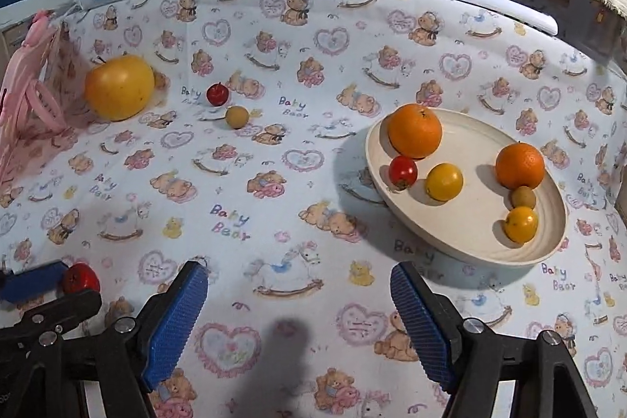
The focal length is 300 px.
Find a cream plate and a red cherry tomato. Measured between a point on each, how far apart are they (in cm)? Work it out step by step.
Cream plate: at (463, 227), depth ≈ 19.7 cm
Red cherry tomato: at (402, 171), depth ≈ 21.8 cm
Gap in the image plane ≈ 6.2 cm
Depth gap = 21.8 - 19.7 = 2.1 cm
Straight-line distance = √(gap in the image plane² + depth gap²) = √(6.2² + 2.1²) = 6.5 cm
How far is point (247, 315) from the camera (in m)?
0.154
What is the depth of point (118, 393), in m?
0.044
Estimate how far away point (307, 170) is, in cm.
24.8
